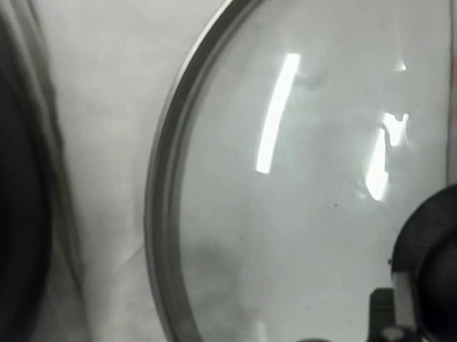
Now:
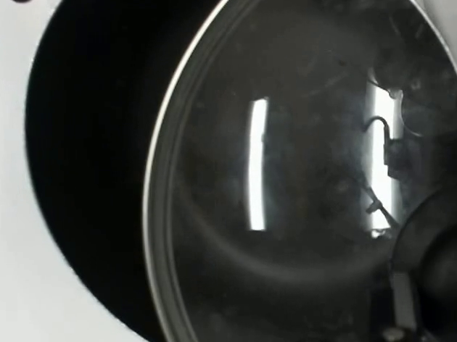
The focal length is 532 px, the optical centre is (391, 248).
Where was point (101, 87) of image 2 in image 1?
out of view
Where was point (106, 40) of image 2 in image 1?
out of view
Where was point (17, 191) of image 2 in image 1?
out of view
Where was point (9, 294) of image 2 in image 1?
out of view
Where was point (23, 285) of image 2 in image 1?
out of view
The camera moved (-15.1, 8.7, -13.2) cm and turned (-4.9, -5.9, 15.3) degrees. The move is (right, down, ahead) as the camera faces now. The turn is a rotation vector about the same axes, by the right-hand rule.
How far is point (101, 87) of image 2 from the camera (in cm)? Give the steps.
In image 1: out of view, so can't triangulate
Depth ≈ 33.5 cm
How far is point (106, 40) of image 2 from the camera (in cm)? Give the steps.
In image 1: out of view, so can't triangulate
Depth ≈ 31.7 cm
